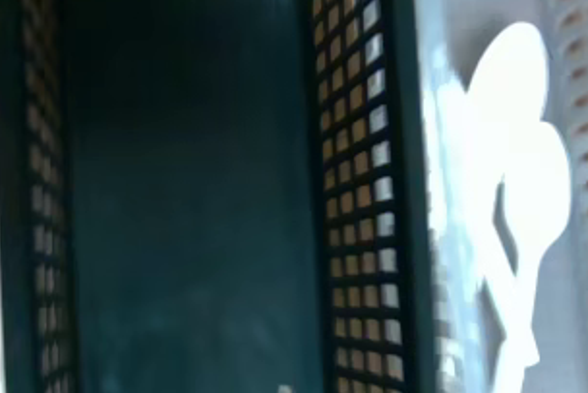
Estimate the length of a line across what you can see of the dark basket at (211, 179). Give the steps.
Actual size ≈ 12.4 cm
Edges: (2, 285), (427, 263)
Size in pixels = √((427 − 2)² + (285 − 263)²) = 426 px
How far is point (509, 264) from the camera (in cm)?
30.3
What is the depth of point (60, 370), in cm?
20.7
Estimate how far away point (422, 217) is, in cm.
19.7
